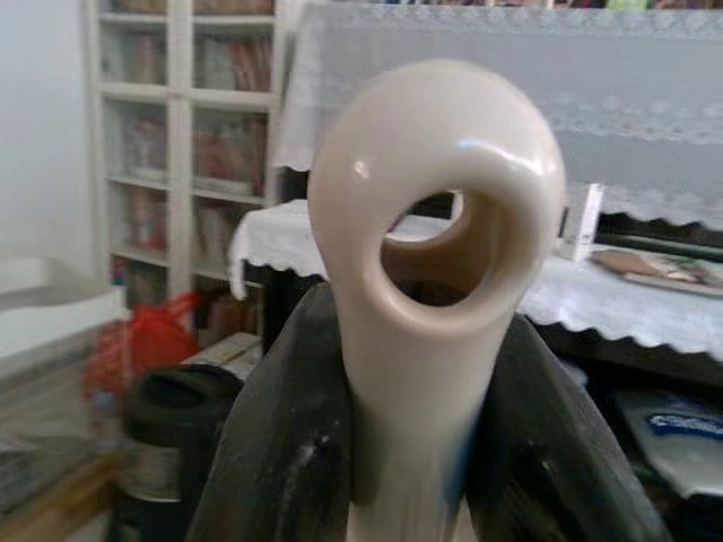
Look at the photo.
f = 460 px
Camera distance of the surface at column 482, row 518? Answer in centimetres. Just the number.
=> 6.6
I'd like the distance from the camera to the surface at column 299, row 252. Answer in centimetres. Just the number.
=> 91.6
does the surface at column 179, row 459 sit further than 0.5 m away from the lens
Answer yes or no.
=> yes
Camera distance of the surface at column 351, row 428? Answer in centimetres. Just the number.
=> 6.6
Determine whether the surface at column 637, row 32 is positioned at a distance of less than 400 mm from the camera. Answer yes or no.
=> no
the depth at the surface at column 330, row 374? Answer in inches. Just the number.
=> 2.5
